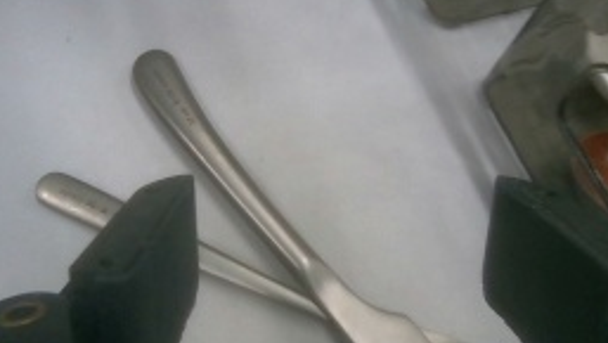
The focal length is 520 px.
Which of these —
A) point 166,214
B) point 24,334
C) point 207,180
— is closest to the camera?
point 24,334

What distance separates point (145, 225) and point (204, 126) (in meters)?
0.120

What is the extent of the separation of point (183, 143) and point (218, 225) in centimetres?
3.5

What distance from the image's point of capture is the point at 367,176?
0.199 meters

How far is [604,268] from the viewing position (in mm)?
70

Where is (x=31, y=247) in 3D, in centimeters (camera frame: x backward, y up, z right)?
(-17.0, -2.5, -9.2)

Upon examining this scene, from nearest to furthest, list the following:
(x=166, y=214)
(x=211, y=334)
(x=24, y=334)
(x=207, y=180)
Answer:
(x=24, y=334), (x=166, y=214), (x=211, y=334), (x=207, y=180)

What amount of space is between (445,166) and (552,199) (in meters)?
0.117

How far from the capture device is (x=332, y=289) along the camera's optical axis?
0.576 feet

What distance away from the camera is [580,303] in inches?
2.93

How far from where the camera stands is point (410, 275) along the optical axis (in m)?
0.185

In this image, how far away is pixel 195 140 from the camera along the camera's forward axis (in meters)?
0.192

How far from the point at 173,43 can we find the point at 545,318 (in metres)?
0.176

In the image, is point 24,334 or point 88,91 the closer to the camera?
point 24,334

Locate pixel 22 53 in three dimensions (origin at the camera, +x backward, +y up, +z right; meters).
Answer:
(-0.200, 0.047, -0.111)

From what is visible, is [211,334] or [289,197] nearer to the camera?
[211,334]

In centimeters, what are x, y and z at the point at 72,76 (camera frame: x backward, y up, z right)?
(-19.9, 3.7, -9.0)

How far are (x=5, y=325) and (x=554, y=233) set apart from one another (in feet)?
0.256

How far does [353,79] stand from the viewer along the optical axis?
0.216m

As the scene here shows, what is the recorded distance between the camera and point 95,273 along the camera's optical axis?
0.067 m

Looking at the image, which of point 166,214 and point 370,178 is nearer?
point 166,214

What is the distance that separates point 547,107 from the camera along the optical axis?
186mm

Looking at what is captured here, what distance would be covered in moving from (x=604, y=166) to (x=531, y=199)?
4.62 inches
